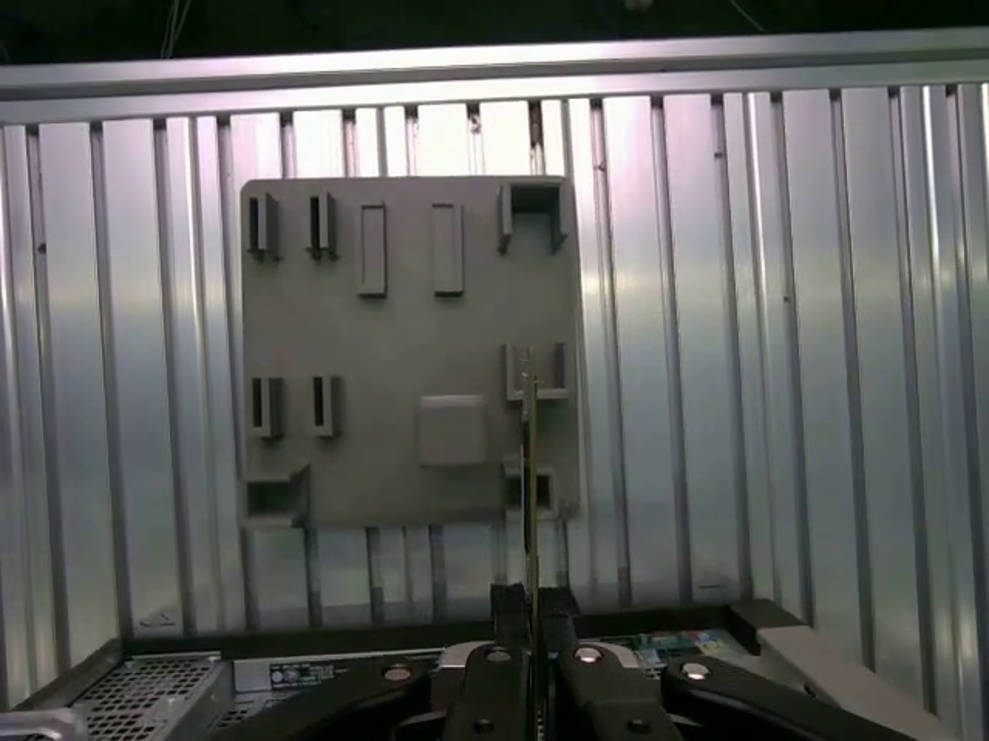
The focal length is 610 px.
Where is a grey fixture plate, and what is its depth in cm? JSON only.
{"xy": [399, 294], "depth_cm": 38.1}
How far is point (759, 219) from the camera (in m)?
0.40
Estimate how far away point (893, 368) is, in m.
0.40
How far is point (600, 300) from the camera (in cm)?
39.4
